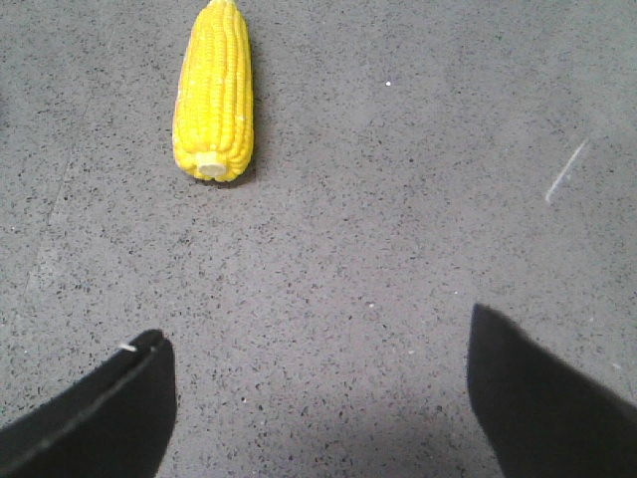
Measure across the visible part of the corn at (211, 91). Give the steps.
Actual size ≈ 5.0 cm
Endpoints: (178, 91), (253, 91)
Apparent size = 253 - 178 = 75 px
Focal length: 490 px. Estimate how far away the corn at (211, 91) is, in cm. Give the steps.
Distance from the camera = focal length * actual size / apparent size = 490 * 5.0 / 75 = 32.7 cm
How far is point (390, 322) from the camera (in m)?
0.29
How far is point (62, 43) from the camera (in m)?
0.40
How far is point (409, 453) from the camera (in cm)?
24.8
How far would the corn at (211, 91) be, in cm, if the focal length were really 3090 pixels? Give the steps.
Distance from the camera = focal length * actual size / apparent size = 3090 * 5.0 / 75 = 206.0 cm
